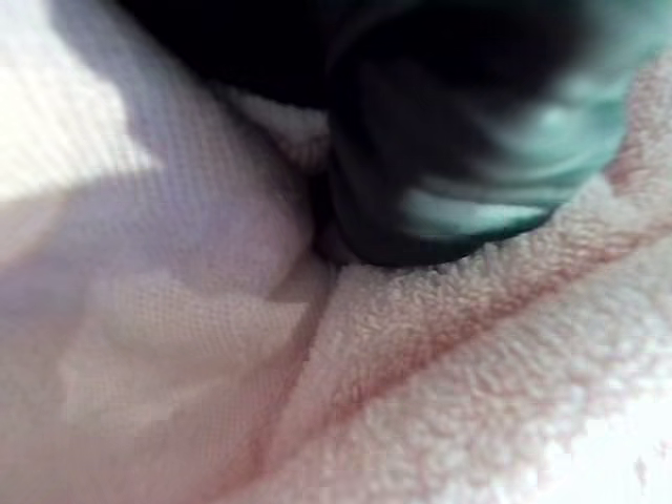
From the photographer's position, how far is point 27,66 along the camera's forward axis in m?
0.064

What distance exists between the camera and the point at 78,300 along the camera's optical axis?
84 millimetres

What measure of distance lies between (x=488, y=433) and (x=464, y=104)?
59 millimetres

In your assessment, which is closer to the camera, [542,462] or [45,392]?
[542,462]

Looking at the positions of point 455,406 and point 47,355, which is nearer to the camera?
point 455,406

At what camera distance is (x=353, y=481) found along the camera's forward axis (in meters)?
0.069

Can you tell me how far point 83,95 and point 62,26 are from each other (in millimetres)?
13

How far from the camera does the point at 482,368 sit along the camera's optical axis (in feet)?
0.216

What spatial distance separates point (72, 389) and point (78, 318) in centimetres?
2.1

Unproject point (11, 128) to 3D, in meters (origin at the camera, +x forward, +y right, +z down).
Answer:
(0.066, -0.070, -0.028)

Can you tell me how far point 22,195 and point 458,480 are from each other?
11.0 centimetres

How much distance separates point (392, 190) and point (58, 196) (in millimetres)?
77

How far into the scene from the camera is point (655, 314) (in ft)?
0.185

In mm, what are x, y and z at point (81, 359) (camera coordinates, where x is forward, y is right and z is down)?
(88, -72, 26)

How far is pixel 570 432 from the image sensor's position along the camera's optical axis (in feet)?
0.181

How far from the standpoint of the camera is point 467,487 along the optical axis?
0.193 feet

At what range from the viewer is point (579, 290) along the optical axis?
6.5 cm

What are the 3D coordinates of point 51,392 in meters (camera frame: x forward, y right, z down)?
(0.089, -0.081, 0.036)

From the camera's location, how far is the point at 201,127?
7.0 centimetres

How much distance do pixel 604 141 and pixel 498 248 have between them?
0.026 meters

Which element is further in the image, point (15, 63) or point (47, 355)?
point (47, 355)
